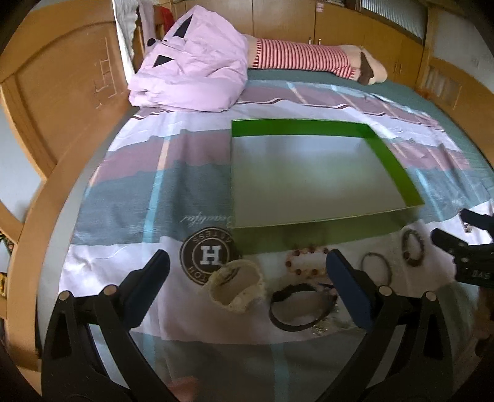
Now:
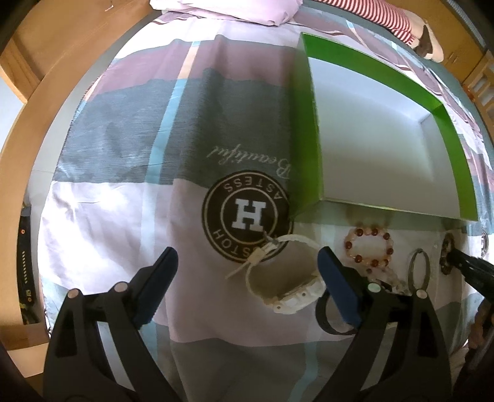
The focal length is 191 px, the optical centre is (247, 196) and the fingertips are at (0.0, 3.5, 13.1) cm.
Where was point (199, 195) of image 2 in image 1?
[177, 246]
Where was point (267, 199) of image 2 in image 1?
[221, 243]
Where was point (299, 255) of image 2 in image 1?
[250, 277]
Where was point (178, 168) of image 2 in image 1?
[162, 231]
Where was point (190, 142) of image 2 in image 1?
[168, 213]
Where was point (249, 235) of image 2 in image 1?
[212, 267]
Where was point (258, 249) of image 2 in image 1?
[214, 272]
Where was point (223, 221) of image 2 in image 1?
[194, 261]
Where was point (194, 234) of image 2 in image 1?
[175, 270]
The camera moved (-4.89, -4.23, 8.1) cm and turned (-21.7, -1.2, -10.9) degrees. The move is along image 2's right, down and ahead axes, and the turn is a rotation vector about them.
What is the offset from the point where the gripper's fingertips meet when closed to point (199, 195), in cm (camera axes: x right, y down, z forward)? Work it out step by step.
Match in image 1: (177, 246)
Lens distortion: too large to triangulate
Depth ≈ 16.0 cm
Right of the camera = (x - centre x) · depth / focal length = (199 - 247) · 16.0 / 191 = -4.0 cm
Down from the camera = (y - centre y) · depth / focal length = (195 - 196) · 16.0 / 191 = -0.1 cm
From the fingertips = (right, down, depth) - fingertips = (-4.0, -0.1, 16.0) - (0.0, 3.5, 13.1) = (-4.0, -3.6, 2.9) cm
Is that point where the fingertips would close? no
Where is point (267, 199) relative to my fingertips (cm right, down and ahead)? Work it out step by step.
Match in image 1: (221, 243)
Lens distortion: small
Corrected for the turn = (221, 243) rotated by (21.7, 1.2, 10.9) degrees = (224, 165)
Shift in x = 224 - 267 = -43 px
Pixels from centre = 224 - 247 = -23 px
Depth = (focal length · move right - pixels from centre · move ahead) / shift = (191 · (-4.89) - (-23) · 8.1) / (-43) = (-933.99 - (-186.3)) / (-43) = -747.69 / (-43) = 17.4 cm
Right of the camera = (x - centre x) · depth / focal length = (267 - 247) · 17.4 / 191 = 1.8 cm
Down from the camera = (y - centre y) · depth / focal length = (199 - 196) · 17.4 / 191 = 0.3 cm
From the fingertips = (right, down, depth) - fingertips = (1.8, 0.3, 17.4) - (0.0, 3.5, 13.1) = (1.8, -3.2, 4.3) cm
Is that point where the fingertips would close? no
